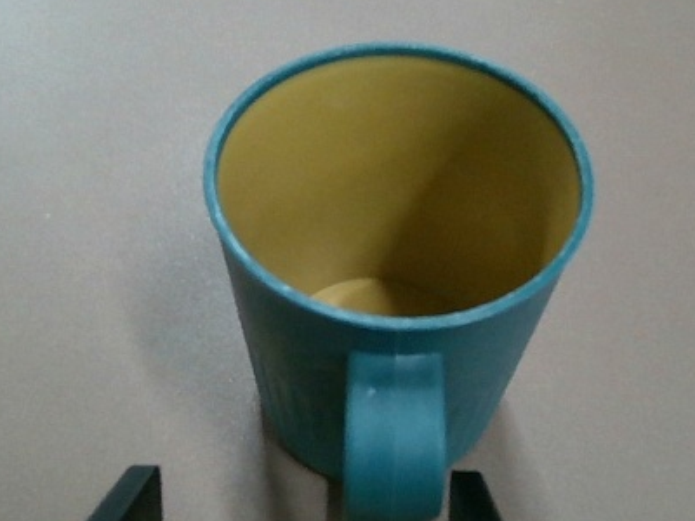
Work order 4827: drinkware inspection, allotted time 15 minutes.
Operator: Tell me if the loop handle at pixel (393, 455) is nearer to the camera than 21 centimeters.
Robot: Yes.
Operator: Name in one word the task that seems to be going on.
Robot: Grasping
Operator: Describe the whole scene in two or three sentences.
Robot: A blue mug with a yellow interior stands on a plain, light grey surface, with its handle facing the camera. The mug looks empty, and a shadow falls across part of its inside. Two dark gripper tips are visible at the bottom edge of the photo.
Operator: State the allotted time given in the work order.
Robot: The allotted time is 15 minutes.
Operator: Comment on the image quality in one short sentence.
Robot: The image is slightly soft and grainy, with dim, uneven lighting.
